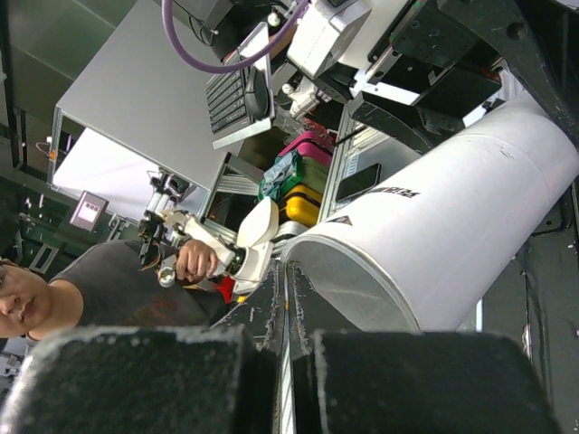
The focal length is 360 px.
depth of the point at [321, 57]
0.208 m
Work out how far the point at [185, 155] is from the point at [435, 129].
2.071 m
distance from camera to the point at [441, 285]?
0.125 m
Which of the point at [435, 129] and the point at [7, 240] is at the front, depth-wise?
the point at [435, 129]
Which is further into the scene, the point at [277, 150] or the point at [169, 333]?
the point at [277, 150]
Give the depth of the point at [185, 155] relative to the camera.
2.155 m
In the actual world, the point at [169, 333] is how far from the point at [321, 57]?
0.207 m
